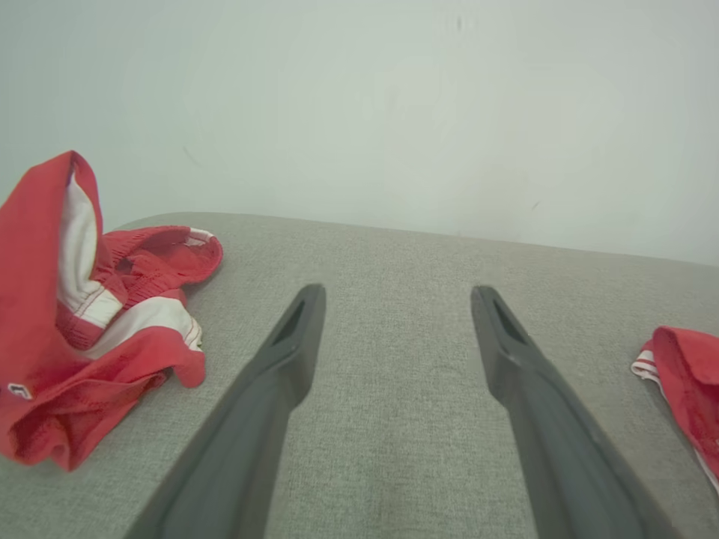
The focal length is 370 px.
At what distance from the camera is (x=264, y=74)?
0.550m

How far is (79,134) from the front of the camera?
24.04 inches

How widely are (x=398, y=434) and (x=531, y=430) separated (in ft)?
0.492

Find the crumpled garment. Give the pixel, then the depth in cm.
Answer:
(2, 300), 17.2 cm

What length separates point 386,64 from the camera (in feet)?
1.739

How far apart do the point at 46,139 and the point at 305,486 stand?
73.7 centimetres

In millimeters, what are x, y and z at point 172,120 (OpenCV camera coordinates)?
(-294, -234, 590)

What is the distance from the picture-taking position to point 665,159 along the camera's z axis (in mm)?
551

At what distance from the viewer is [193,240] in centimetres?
34.1

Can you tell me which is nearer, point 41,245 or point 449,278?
point 41,245

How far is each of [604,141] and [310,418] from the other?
612 mm

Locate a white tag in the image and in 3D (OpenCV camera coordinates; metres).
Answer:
(19, 389), at (-0.163, 0.058, 0.173)

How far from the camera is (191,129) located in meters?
0.594

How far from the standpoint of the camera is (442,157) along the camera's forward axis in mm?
583

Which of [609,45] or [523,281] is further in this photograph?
[609,45]

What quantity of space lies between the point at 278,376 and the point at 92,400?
0.168m

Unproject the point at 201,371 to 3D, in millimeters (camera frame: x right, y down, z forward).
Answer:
(-98, 64, 228)

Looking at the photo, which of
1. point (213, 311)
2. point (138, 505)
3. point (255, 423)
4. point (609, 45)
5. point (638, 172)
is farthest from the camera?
point (638, 172)

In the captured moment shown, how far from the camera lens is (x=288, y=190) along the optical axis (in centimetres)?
62.7
